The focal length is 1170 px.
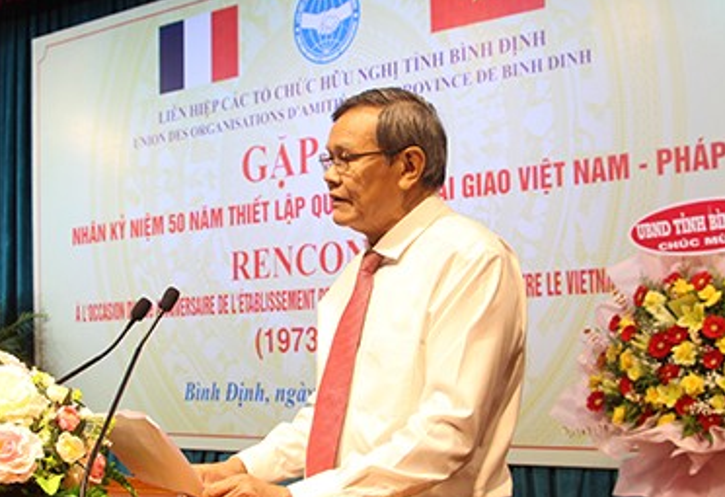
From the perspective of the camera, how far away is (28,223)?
6327mm

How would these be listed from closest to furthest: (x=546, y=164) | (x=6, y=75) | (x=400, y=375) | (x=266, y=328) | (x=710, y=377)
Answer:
(x=400, y=375), (x=710, y=377), (x=546, y=164), (x=266, y=328), (x=6, y=75)

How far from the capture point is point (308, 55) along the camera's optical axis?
4.96 meters

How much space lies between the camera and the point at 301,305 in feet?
16.1

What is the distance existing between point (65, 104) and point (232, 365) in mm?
1840

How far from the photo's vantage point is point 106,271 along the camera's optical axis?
18.9 ft

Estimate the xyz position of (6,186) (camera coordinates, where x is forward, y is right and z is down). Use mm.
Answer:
(6405, -1952, -342)

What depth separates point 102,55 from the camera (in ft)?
19.3

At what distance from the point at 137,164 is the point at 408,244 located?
3.87 meters

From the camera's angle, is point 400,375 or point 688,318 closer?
point 400,375

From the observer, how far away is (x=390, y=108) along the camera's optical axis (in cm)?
203

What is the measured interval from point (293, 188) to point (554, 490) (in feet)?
5.47

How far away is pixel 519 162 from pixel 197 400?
1949mm

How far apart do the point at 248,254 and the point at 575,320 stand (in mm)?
1642

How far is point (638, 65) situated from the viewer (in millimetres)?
3994

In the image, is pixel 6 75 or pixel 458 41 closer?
pixel 458 41

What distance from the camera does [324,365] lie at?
2.06 m

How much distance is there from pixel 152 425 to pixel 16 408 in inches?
6.7

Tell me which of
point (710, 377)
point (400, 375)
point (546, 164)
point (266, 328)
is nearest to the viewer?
point (400, 375)

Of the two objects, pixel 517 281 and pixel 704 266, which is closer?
pixel 517 281

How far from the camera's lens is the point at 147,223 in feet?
18.4

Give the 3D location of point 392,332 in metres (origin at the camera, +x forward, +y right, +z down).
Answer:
(1.92, 0.05, 0.14)

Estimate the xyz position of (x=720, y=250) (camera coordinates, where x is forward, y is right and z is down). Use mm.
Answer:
(2906, 882, 5)
